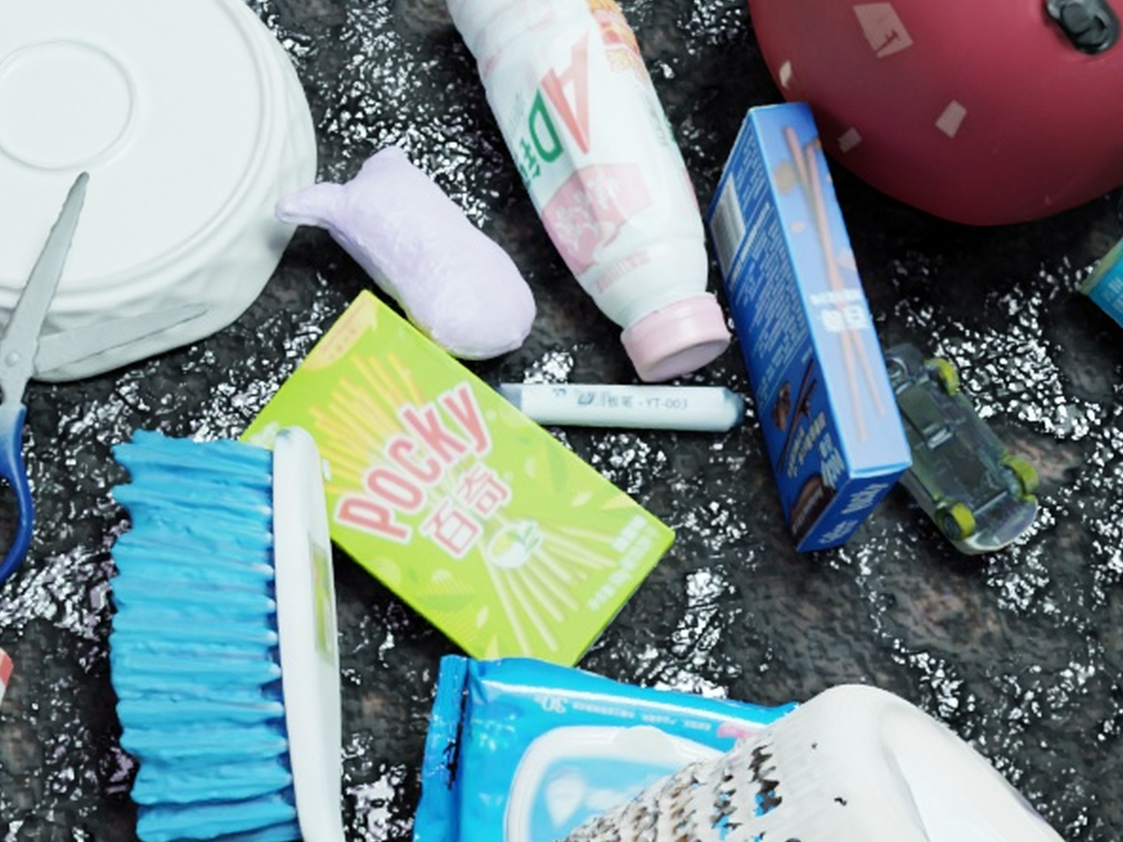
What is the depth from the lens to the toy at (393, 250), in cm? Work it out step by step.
Opposite edges: (315, 183), (521, 346)
Physical size across the view ≈ 10.7 cm
Size in pixels = √((521 - 315)² + (346 - 183)²) = 263 px
Focal length ≈ 1740 px
Distance from the camera = focal length × physical size / size in pixels = 1740 × 10.7 / 263 = 70.8 cm
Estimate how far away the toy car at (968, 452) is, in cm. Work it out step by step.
Opposite edges: (885, 351), (1028, 532)
Physical size across the view ≈ 9.2 cm
Size in pixels = √((1028 - 885)² + (532 - 351)²) = 231 px
Distance from the camera = focal length × physical size / size in pixels = 1740 × 9.2 / 231 = 69.3 cm
